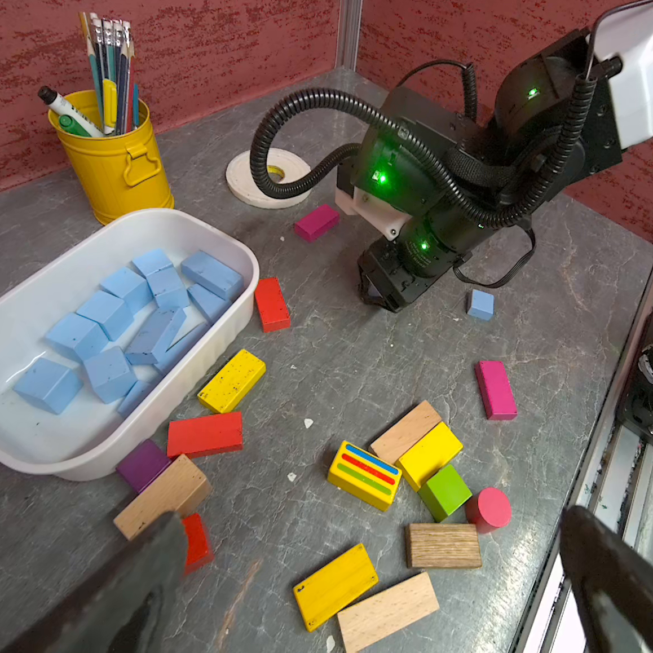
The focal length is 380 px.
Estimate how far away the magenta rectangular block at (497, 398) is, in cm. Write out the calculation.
Real span ≈ 6.1 cm
Edges: (488, 361), (503, 419)
Apparent span = √((503 − 488)² + (419 − 361)²) = 60 px
Depth = focal length × real span / apparent span = 380 × 6.1 / 60 = 38.6 cm
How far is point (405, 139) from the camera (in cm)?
25.0
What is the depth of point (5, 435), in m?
0.31
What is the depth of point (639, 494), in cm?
38.1
